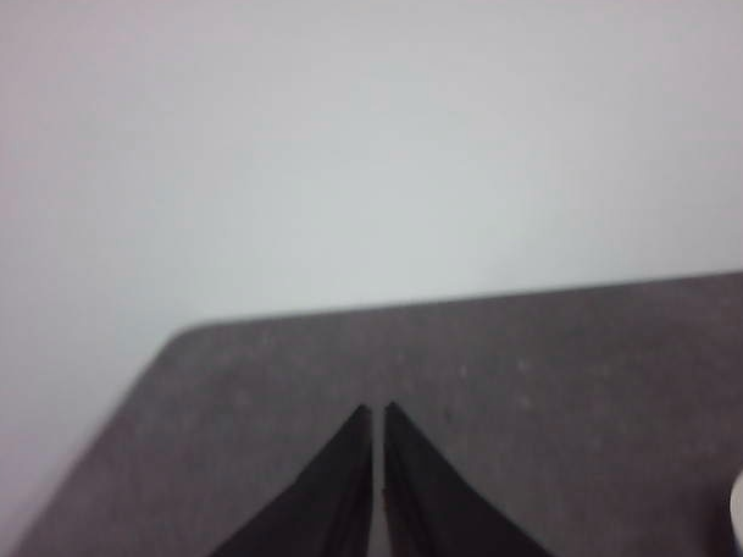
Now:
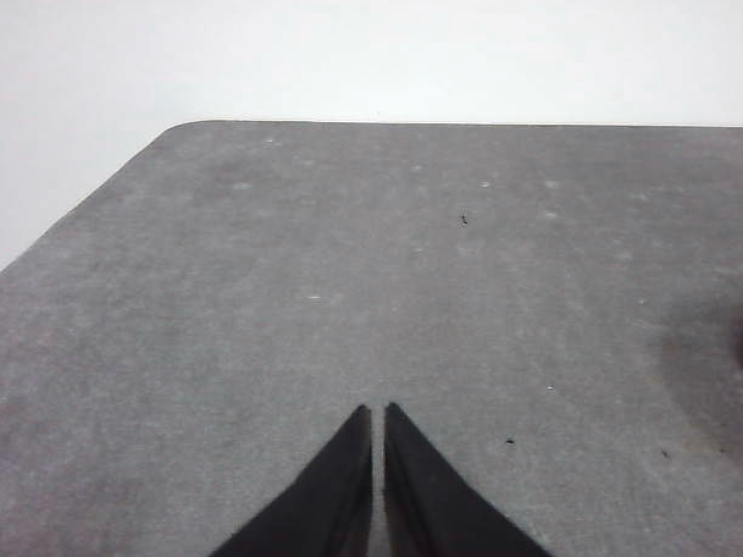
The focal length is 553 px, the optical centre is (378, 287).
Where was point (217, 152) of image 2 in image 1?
[217, 359]
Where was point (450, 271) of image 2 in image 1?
hidden
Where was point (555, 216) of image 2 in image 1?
[528, 404]
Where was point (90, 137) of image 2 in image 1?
[99, 349]
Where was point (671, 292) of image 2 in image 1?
[639, 485]
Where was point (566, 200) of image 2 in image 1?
[536, 384]
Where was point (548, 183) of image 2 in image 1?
[518, 364]
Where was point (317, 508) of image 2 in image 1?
on the gripper
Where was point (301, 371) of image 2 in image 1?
out of view
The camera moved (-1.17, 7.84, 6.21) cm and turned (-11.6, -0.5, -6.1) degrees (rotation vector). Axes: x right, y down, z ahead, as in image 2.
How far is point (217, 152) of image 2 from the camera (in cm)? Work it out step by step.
Same point in image 1: (217, 359)
Lens distortion: small
Corrected for the turn = (217, 359) rotated by (11.6, 0.5, 6.1) degrees = (222, 230)
Disparity in y = 230 - 152 = 78 px
Pixels from centre = 230 - 287 = -57 px
Depth = (focal length × move down - pixels from centre × move ahead) / disparity = (553 × 7.84 - (-57) × 6.21) / 78 = (4335.52 - (-353.97)) / 78 = 4689.49 / 78 = 60.1 cm
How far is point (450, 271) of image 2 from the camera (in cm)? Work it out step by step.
Same point in image 1: hidden, so can't triangulate
Depth ≈ 40.1 cm
